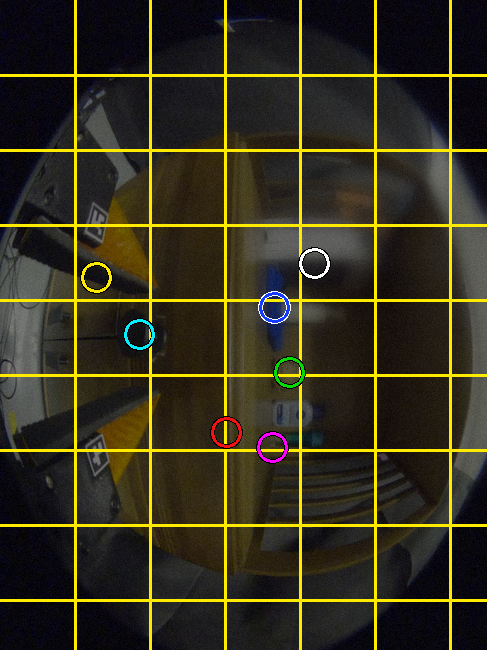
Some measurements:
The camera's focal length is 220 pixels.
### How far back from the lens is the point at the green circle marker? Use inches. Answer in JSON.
{"estimate_in": 16.4}

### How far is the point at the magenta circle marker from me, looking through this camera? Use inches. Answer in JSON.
{"estimate_in": 18.0}

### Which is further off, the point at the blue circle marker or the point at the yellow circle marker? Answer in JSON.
{"estimate": "point at the blue circle marker"}

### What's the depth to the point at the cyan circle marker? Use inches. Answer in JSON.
{"estimate_in": 5.7}

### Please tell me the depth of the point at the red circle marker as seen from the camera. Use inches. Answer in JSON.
{"estimate_in": 6.2}

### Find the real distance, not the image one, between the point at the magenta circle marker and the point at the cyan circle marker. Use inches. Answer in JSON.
{"estimate_in": 17.8}

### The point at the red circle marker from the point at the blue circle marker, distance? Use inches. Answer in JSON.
{"estimate_in": 10.7}

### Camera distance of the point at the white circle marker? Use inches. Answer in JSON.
{"estimate_in": 15.4}

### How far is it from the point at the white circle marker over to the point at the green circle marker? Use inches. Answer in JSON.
{"estimate_in": 8.7}

